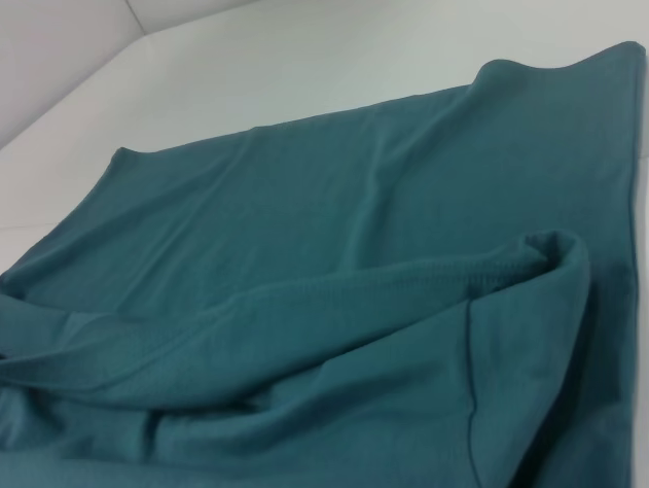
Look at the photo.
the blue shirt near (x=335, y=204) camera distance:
460 mm.
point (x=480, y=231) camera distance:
369 mm.
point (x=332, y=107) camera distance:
605 mm.
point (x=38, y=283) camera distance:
549 mm.
